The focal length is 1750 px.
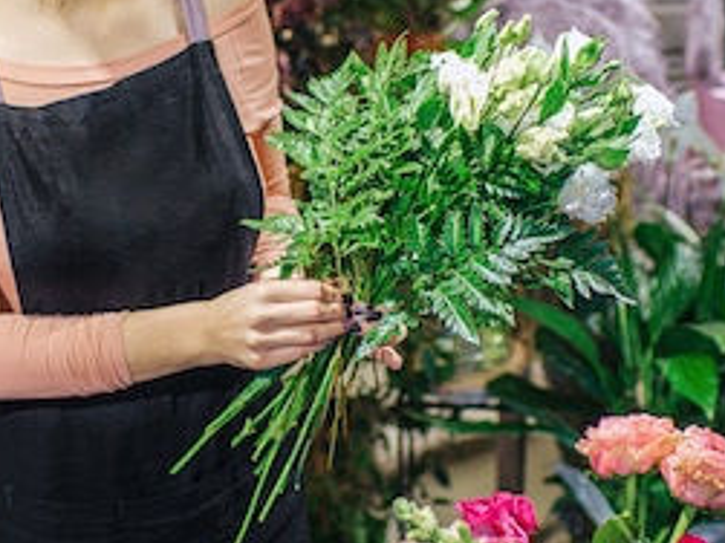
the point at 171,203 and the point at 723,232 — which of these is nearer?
the point at 171,203

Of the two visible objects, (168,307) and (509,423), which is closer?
(168,307)

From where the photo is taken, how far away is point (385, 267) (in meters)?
1.38

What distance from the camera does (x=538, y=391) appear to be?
2411 mm

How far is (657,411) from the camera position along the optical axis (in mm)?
2214

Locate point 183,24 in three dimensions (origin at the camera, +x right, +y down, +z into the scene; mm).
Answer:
(-172, -237, 1675)

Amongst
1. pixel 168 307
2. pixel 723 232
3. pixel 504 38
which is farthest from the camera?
pixel 723 232

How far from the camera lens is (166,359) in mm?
1570

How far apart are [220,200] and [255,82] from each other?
5.1 inches

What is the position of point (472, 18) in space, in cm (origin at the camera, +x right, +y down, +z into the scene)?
(16, -36, 250)

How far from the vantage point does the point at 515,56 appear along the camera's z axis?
4.20 ft

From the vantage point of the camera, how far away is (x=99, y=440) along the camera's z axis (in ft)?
5.58

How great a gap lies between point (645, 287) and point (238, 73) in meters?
0.86

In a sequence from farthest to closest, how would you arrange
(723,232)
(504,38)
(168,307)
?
1. (723,232)
2. (168,307)
3. (504,38)

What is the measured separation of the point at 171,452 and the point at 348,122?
20.1 inches

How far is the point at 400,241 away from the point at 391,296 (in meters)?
0.08

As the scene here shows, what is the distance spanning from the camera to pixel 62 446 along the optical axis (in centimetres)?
170

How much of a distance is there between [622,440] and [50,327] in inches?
22.2

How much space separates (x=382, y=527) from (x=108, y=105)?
45.7 inches

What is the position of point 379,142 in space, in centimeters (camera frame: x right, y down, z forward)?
(1, -10, 132)

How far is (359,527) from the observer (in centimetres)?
257

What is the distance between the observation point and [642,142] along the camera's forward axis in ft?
4.26
